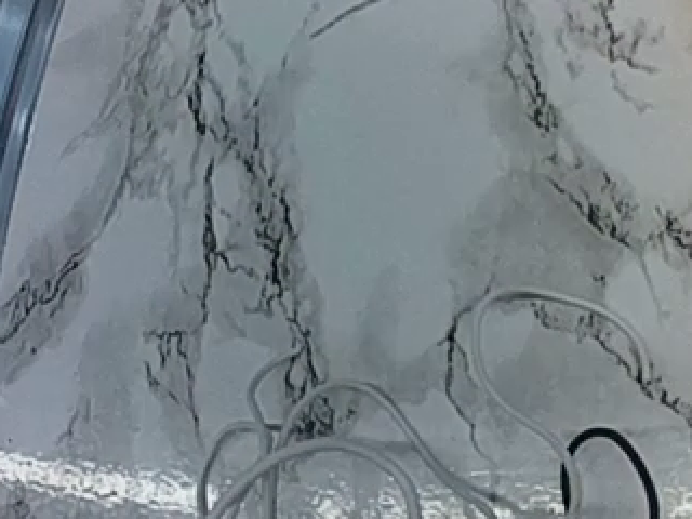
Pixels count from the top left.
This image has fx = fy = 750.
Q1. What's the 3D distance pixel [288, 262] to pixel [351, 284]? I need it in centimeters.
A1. 1.9 cm

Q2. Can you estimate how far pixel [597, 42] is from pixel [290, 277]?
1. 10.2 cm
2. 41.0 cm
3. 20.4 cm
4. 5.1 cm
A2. 1

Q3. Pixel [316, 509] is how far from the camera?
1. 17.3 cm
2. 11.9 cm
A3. 1

